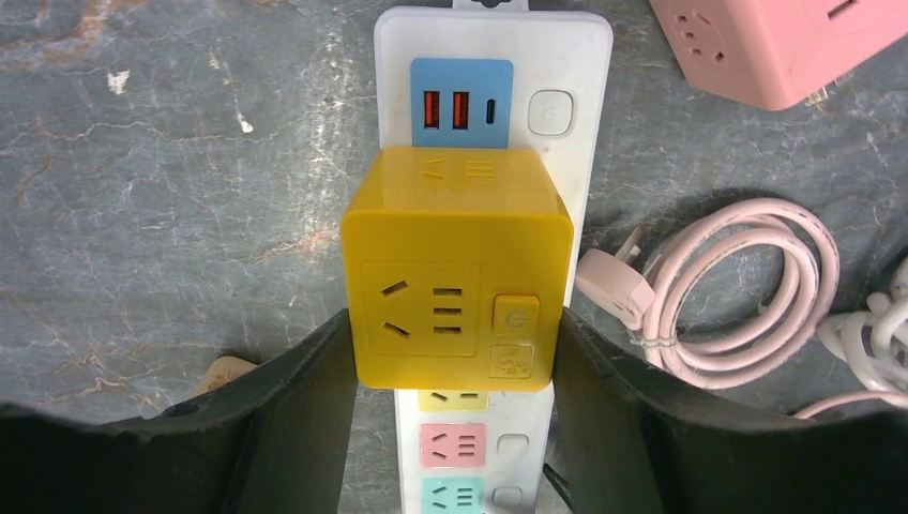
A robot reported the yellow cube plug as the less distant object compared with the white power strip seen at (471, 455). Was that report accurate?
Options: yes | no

yes

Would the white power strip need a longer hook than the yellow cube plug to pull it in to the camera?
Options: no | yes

yes

